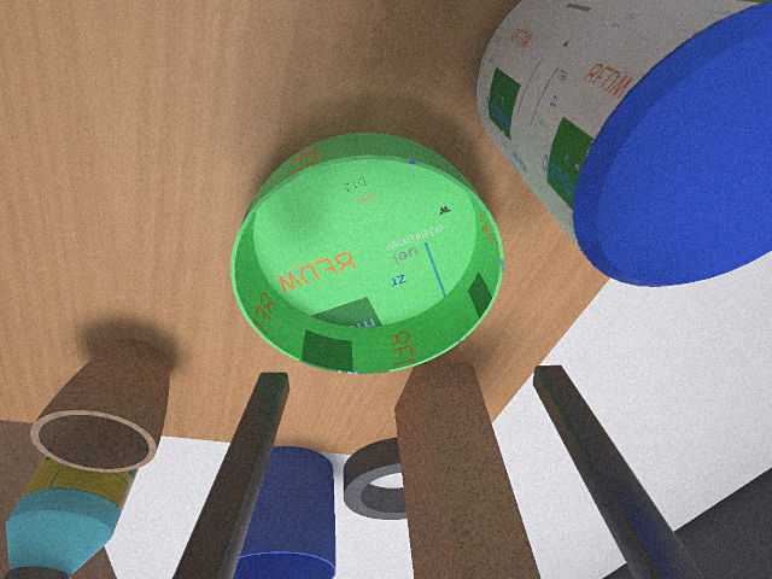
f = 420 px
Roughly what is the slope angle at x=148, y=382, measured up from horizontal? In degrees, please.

80°.

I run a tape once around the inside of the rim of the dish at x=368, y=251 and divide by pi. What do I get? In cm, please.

12.9 cm.

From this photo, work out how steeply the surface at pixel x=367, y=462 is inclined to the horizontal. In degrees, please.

90°.

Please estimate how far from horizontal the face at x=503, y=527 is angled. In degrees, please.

90°.

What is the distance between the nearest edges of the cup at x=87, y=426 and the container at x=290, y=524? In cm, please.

9.9 cm.

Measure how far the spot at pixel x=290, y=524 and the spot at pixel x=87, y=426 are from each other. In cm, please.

15.2 cm.

